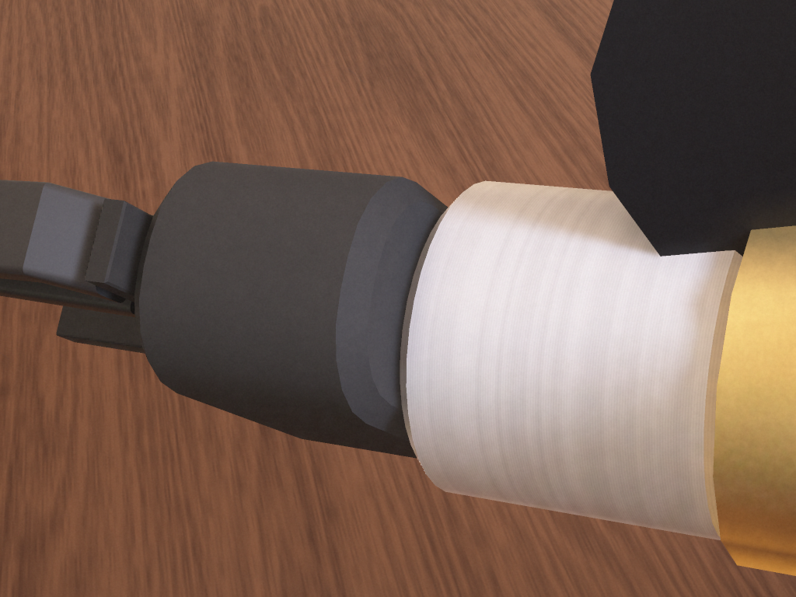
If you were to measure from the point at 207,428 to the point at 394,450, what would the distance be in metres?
0.339

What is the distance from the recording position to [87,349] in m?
0.768

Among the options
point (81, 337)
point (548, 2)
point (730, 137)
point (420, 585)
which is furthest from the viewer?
point (548, 2)

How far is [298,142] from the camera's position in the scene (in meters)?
0.993

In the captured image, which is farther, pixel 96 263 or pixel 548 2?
pixel 548 2

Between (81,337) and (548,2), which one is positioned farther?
(548,2)

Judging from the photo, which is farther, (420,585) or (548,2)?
(548,2)

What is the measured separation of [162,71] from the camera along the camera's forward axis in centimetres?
110.6

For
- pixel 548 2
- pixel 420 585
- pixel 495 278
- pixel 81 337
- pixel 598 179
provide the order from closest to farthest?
pixel 495 278 < pixel 81 337 < pixel 420 585 < pixel 598 179 < pixel 548 2

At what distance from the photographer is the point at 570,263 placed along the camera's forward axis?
1.033 feet

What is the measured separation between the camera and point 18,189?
0.339 m

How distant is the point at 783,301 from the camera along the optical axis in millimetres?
290

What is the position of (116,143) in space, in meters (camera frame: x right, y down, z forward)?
(-0.176, -0.097, 0.993)

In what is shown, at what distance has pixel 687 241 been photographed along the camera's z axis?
0.306 m

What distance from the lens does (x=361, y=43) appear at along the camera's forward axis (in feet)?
3.789

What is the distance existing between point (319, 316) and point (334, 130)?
0.705 meters

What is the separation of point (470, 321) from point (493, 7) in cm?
94.0

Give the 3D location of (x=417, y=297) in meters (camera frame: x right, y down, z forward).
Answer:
(0.004, 0.000, 0.325)

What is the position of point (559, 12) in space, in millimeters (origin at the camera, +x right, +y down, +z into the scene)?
(124, -220, 1218)

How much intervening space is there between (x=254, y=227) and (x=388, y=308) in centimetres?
3.2

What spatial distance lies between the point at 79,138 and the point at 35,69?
136 millimetres

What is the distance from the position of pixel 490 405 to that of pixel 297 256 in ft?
0.161

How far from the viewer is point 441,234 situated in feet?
1.083
